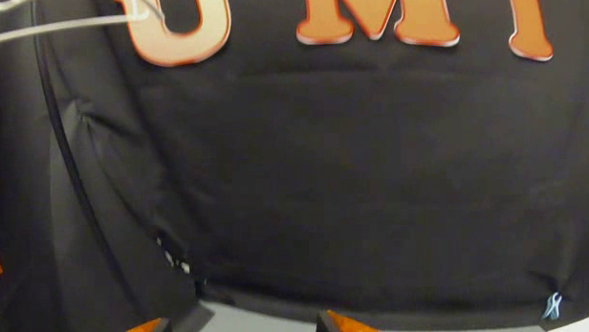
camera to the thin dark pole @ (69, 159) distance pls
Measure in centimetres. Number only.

43.8

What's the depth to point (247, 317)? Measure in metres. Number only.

1.097

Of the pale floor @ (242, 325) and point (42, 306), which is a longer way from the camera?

pale floor @ (242, 325)

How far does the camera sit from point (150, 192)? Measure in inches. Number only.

38.1

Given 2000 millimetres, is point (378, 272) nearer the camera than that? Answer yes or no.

yes

